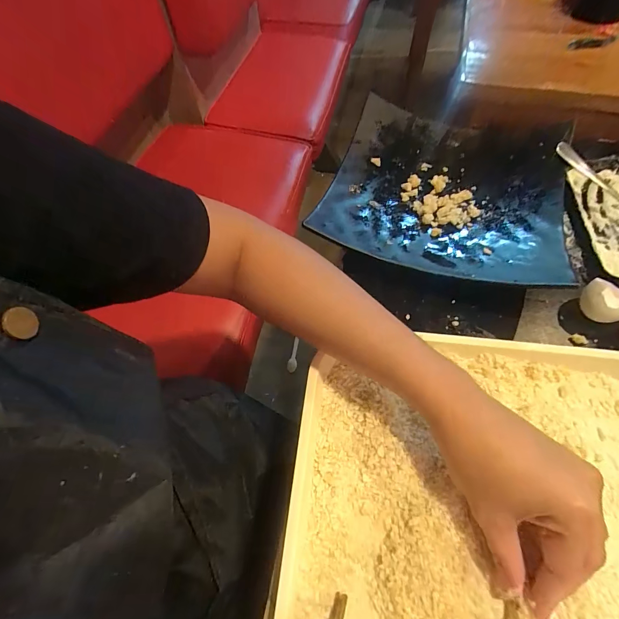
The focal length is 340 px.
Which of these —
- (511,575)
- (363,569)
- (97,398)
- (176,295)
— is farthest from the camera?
(176,295)

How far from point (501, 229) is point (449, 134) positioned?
153 mm

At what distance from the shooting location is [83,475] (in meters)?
0.158

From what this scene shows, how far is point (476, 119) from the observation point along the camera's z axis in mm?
420

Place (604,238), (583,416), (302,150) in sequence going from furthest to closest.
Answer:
(302,150) > (604,238) > (583,416)

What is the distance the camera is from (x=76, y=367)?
0.579 feet

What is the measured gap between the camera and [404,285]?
35.3 cm

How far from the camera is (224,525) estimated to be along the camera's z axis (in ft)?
0.990

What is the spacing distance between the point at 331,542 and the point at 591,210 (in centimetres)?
43.5

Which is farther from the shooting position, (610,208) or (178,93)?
(178,93)

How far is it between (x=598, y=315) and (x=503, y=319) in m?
0.076

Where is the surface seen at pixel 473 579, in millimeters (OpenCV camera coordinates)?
(108, 177, 225)

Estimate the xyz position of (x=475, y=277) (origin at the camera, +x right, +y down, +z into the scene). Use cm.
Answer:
(15.3, -3.0, 31.8)

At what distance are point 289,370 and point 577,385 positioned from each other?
36.10 inches

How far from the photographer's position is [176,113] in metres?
0.869

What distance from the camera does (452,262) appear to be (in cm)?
34.1

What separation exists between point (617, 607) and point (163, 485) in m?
0.287

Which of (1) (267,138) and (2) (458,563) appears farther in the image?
(1) (267,138)

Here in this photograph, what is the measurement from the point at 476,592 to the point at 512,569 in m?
0.033

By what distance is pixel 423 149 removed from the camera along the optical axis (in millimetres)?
434

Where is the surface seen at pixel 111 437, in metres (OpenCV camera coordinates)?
(-0.102, 0.066, 0.176)

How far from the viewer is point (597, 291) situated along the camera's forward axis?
0.305m

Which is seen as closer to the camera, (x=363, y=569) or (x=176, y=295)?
(x=363, y=569)
